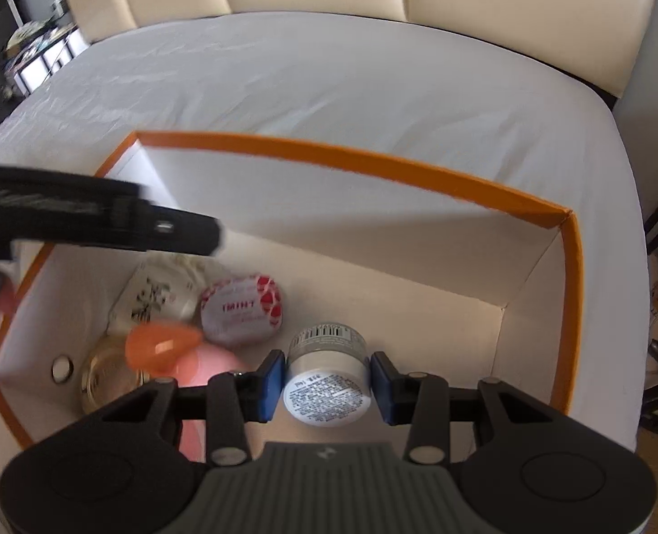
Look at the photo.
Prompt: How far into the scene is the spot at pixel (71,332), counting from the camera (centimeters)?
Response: Approx. 20.3 cm.

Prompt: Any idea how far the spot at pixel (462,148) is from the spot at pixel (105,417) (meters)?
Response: Approx. 0.375 m.

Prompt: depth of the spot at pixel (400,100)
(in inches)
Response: Approx. 15.3 in.

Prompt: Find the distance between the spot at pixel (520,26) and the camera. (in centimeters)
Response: Approx. 42.5 cm.

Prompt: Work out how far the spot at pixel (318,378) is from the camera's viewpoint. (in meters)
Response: Approx. 0.115 m.

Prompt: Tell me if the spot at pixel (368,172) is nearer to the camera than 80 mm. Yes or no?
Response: No.

